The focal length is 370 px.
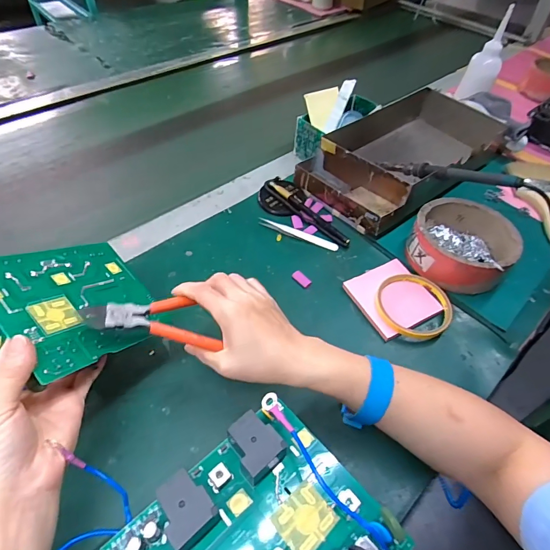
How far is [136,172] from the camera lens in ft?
1.964

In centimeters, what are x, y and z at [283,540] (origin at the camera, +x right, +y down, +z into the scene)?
(0.5, 14.8, 20.4)

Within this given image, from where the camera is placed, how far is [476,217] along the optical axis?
0.493 metres

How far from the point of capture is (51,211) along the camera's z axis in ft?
1.717

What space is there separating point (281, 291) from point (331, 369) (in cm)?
17.2

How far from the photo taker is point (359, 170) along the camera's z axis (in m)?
0.512

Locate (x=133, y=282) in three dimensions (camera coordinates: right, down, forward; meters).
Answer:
(-0.140, 0.007, 0.365)

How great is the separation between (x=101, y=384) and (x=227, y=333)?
6.33 inches

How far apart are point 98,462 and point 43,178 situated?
1.482 ft

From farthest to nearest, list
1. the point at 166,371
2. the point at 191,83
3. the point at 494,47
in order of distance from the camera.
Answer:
the point at 191,83 → the point at 494,47 → the point at 166,371

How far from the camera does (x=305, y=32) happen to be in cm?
108.6

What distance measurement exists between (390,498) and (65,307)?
1.023ft

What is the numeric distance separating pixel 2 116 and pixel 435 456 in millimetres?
863

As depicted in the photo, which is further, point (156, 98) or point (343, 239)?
point (156, 98)

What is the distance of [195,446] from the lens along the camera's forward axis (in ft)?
1.069

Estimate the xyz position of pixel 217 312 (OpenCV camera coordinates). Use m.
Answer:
(-0.046, 0.031, 0.298)

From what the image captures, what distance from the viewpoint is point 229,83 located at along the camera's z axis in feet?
2.605

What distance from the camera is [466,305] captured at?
1.451ft

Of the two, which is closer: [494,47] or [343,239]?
[343,239]

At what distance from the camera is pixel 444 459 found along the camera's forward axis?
29.6 cm

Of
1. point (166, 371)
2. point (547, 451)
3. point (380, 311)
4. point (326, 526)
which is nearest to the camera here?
point (326, 526)

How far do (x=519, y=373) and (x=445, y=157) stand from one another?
1008mm
